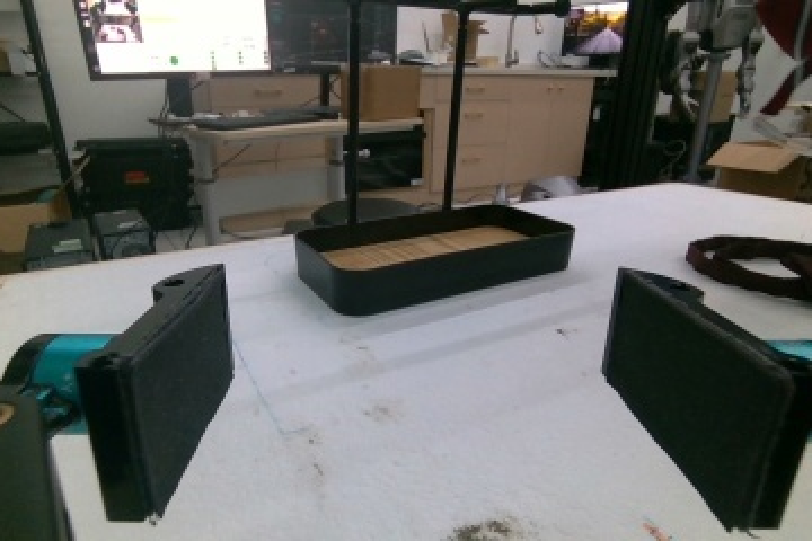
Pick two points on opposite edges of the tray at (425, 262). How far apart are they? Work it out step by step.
Physical span ≈ 19.9 cm
Edges: (301, 277), (571, 239)
Apparent span = √((571 − 301)² + (277 − 239)²) = 273 px
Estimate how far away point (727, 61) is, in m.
3.227
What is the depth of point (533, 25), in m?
3.324
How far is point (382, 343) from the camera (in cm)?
27.0
